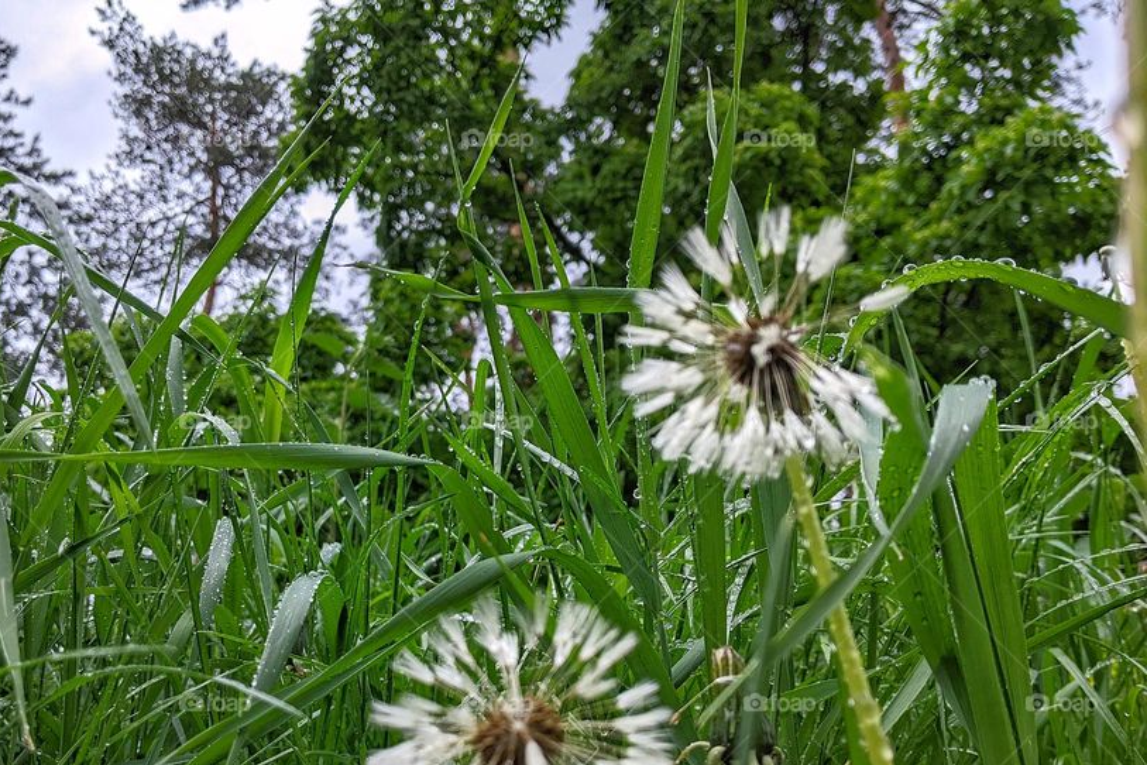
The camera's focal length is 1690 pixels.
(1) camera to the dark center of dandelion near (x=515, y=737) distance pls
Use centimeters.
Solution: Approx. 22.4 cm.
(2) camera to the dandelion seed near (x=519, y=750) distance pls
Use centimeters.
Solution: Approx. 22.5 cm.
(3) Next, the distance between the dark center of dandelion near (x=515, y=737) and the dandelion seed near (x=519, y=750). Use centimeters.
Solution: Approx. 0.2 cm.
